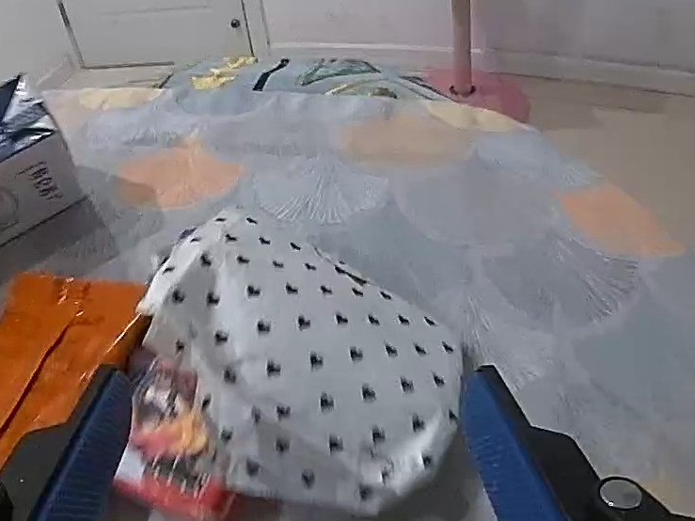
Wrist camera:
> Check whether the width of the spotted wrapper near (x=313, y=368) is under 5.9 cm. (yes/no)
No.
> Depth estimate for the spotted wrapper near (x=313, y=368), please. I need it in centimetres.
14.5
